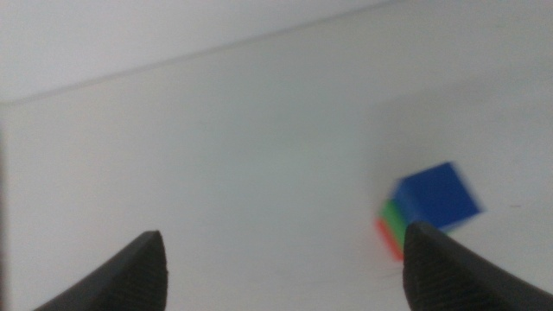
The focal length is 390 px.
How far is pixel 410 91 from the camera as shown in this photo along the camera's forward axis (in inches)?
20.91

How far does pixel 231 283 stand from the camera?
46.3 centimetres

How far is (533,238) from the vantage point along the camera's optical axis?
0.44 meters

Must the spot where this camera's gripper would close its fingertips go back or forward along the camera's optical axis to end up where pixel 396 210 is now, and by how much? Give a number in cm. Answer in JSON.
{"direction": "forward", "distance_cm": 25.7}

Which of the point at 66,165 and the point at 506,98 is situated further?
the point at 66,165

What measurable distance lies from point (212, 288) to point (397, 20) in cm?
45.5

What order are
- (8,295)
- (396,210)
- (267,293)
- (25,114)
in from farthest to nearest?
(25,114), (8,295), (267,293), (396,210)

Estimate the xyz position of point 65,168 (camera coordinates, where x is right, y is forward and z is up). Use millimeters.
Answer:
(-305, 557, -15)

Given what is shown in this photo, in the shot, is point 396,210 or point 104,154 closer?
point 396,210

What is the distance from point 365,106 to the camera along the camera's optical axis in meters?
0.53

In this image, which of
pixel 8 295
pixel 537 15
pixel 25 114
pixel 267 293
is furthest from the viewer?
pixel 25 114

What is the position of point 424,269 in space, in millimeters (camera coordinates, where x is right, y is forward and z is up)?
(38, 104, -30)

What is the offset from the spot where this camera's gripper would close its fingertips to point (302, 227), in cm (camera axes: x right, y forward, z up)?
(2.3, 35.7, -5.7)

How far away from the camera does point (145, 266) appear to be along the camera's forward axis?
0.10m

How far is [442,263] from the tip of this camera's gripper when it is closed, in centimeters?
4.3

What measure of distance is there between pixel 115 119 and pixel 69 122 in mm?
73

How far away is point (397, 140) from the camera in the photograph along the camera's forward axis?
50.5cm

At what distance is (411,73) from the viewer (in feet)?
1.78

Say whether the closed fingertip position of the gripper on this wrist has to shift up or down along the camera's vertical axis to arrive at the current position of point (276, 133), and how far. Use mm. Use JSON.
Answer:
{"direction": "up", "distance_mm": 62}

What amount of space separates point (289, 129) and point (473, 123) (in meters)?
0.24

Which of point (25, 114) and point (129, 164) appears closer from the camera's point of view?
point (129, 164)

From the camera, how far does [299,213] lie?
48.4 cm

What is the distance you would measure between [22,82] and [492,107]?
2.125ft

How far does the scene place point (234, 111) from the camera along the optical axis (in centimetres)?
55.5

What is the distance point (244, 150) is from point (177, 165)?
93mm

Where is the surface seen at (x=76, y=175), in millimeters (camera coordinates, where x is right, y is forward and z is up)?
(-285, 549, -25)

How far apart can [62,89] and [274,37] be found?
333mm
